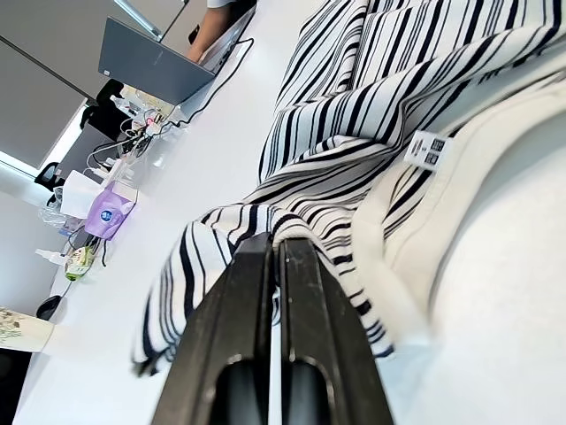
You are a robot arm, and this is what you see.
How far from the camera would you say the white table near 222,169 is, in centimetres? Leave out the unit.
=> 38
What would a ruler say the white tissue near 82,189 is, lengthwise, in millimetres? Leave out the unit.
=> 108
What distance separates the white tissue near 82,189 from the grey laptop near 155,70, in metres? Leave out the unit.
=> 0.38
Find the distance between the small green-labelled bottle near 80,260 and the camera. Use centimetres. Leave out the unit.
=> 68
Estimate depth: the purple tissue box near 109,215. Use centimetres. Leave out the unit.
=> 65
